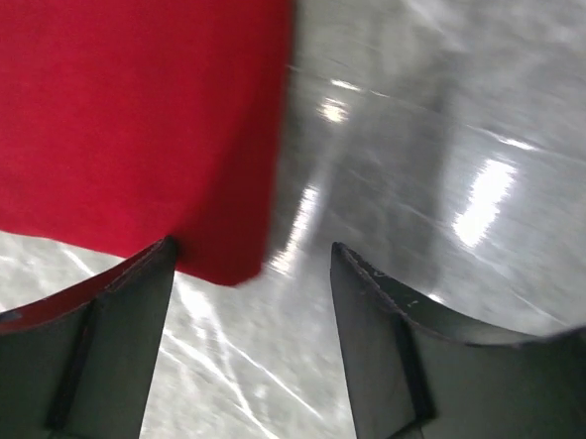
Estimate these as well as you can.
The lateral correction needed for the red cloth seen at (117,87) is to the left.
